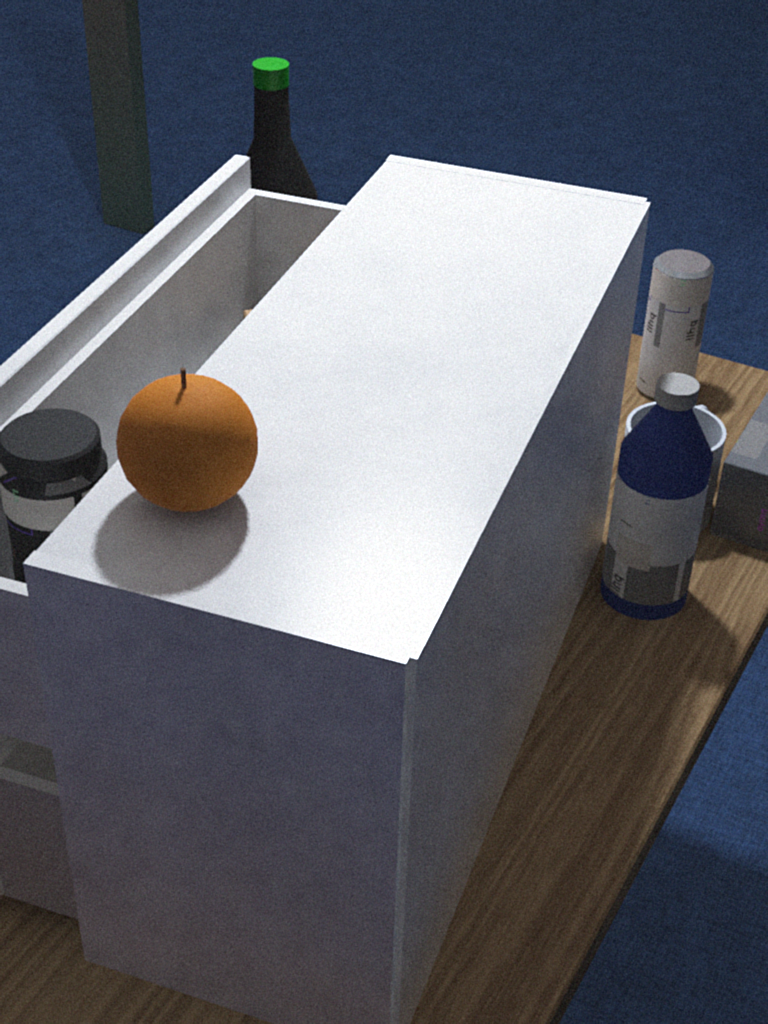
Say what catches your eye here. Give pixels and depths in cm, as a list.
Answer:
- bottle (657, 505): 106.6 cm

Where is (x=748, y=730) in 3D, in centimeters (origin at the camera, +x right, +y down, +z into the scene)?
(50.9, 30.5, 207.1)

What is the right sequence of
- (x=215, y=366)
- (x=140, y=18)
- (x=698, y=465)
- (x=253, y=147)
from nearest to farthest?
(x=215, y=366) → (x=698, y=465) → (x=253, y=147) → (x=140, y=18)

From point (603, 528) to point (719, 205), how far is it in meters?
2.442

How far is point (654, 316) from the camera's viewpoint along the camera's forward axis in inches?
52.59

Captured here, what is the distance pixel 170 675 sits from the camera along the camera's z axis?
70.3 cm

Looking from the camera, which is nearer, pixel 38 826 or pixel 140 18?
pixel 38 826

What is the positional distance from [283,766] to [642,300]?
2.492m

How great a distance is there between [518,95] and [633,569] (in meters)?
3.094

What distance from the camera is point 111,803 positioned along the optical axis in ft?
2.547

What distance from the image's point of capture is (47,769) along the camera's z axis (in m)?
0.895

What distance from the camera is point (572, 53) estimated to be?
13.909ft

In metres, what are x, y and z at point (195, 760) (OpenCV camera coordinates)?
(-0.093, 0.123, 0.732)

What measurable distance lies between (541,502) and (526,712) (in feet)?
0.649

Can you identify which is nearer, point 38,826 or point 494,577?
point 494,577

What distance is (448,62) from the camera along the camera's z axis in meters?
4.157

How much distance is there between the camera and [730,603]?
3.768 ft

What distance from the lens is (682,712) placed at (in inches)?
41.37
